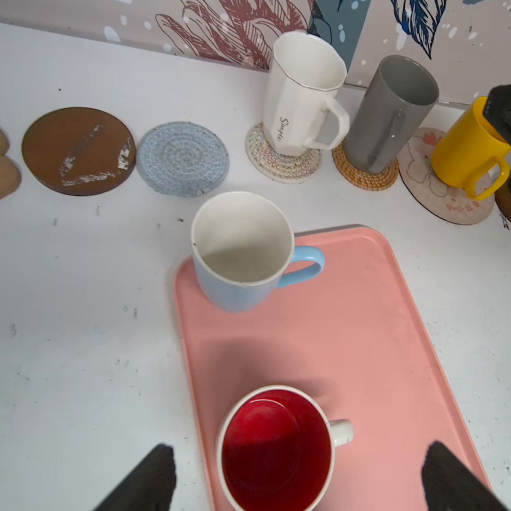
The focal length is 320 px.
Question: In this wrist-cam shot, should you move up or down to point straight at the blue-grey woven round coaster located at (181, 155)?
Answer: Up

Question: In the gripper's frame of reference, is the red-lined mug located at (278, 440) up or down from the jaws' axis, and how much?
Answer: Down: 17.4 cm

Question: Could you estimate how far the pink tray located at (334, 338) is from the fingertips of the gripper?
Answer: About 26.7 cm

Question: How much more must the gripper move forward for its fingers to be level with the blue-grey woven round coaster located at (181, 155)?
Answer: About 34.9 cm

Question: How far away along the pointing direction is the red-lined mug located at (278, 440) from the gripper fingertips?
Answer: About 14.1 cm

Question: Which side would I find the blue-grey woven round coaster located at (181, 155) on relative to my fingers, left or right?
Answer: Left

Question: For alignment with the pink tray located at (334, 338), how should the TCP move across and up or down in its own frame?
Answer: Right: 4.6 cm, then down: 13.1 cm

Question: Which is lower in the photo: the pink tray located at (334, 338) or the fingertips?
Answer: The fingertips

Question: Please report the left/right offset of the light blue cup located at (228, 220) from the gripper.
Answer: Left: 6.0 cm

